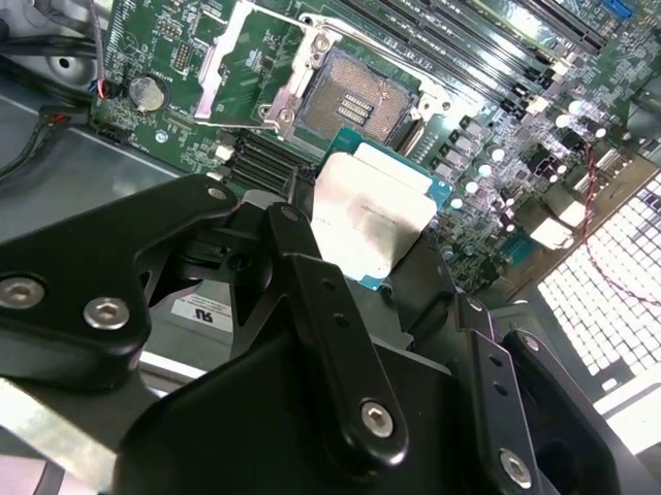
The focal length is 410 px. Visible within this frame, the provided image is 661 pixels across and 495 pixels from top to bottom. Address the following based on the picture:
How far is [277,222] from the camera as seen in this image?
0.107 m

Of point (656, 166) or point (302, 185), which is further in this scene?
point (656, 166)

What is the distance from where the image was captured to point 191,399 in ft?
0.197

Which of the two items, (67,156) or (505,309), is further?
(505,309)

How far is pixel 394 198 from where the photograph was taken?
5.57 inches

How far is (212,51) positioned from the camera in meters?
0.177

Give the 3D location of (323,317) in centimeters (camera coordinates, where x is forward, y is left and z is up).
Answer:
(7.7, 0.1, -1.4)

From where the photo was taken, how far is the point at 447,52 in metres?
0.227

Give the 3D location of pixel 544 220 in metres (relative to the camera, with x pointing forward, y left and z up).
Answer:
(0.259, -0.137, 0.016)

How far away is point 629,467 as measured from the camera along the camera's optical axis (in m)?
0.083

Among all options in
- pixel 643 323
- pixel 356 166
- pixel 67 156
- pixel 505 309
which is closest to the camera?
pixel 356 166

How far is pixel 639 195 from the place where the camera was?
0.235 metres

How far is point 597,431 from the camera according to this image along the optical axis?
0.288 ft

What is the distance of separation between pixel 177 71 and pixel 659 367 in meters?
0.289

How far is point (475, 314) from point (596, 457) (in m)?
0.042

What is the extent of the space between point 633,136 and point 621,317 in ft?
0.371

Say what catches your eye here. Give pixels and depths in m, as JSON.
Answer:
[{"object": "cover", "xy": [212, 76], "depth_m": 0.187}, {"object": "chip", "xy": [377, 206], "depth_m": 0.143}]

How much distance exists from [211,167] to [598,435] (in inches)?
9.74
